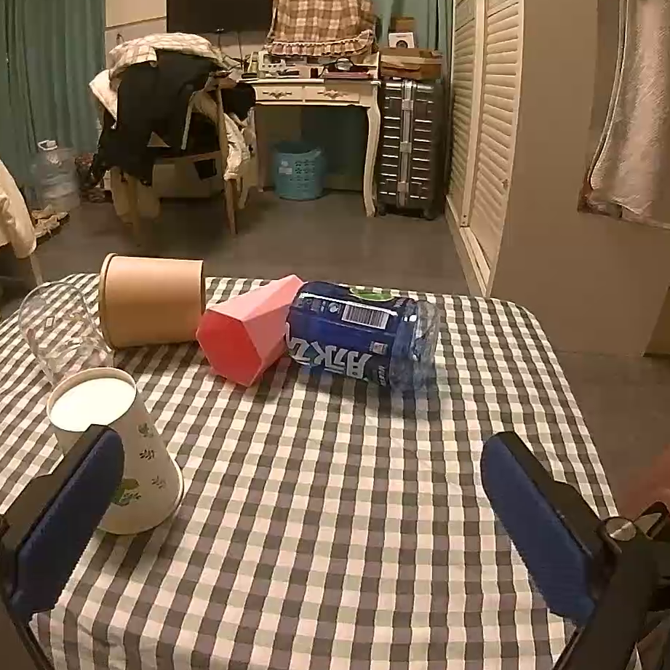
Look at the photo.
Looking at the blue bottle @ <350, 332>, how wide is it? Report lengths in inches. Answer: 2.6
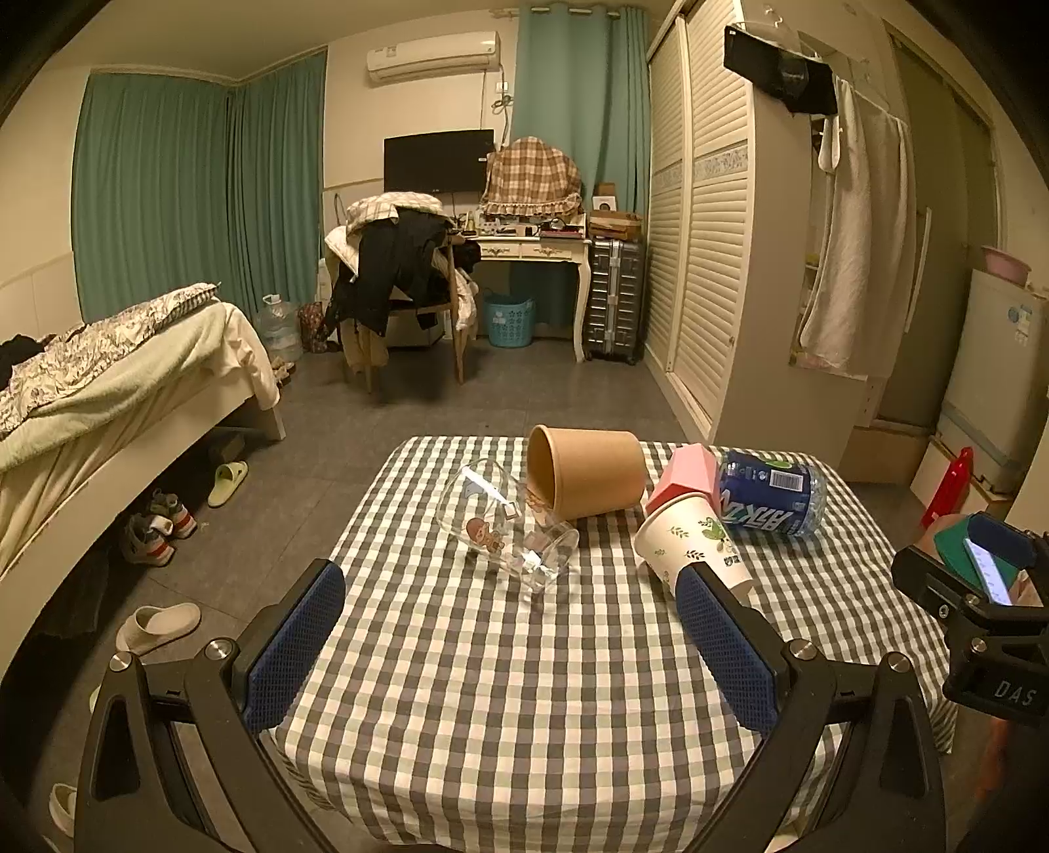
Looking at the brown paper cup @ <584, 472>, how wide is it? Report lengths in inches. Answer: 2.9
